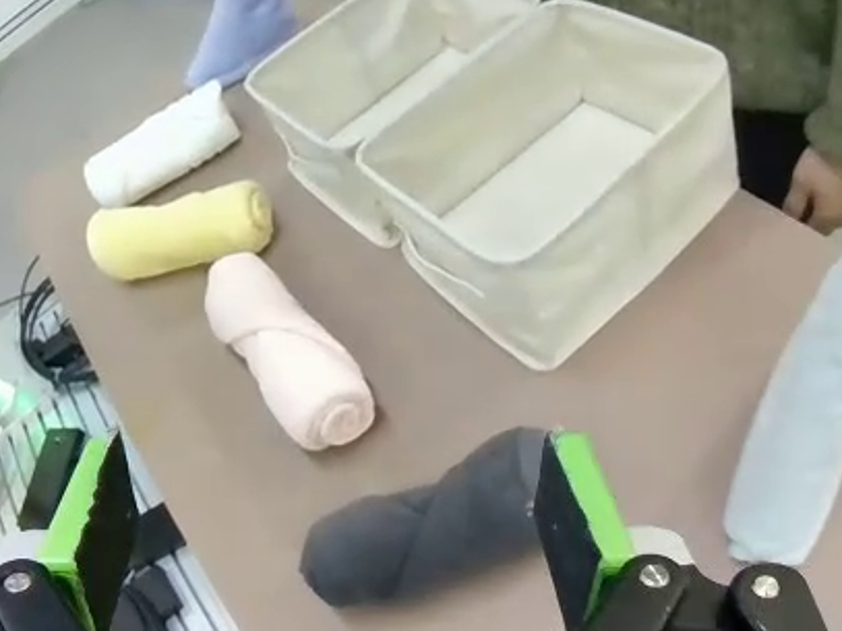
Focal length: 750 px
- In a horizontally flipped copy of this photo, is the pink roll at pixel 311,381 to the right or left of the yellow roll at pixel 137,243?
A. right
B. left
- B.
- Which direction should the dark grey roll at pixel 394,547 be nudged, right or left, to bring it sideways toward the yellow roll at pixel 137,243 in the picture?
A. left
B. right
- A.
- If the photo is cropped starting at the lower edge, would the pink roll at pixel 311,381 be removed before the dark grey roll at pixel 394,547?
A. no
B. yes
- A.
